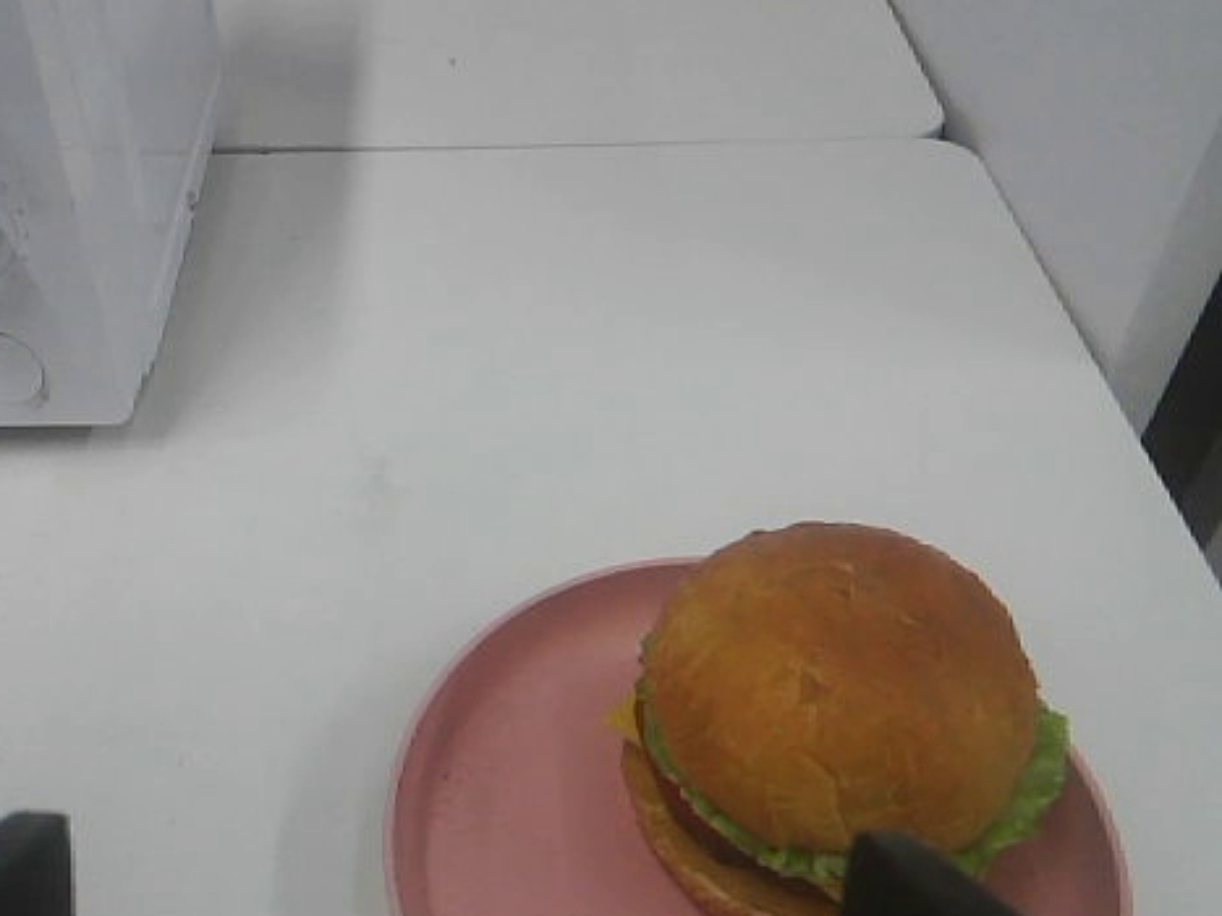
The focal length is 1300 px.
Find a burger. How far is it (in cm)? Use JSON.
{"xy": [838, 687], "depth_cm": 32.3}
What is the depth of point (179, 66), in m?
0.606
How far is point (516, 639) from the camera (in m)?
0.432
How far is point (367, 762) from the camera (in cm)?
42.7
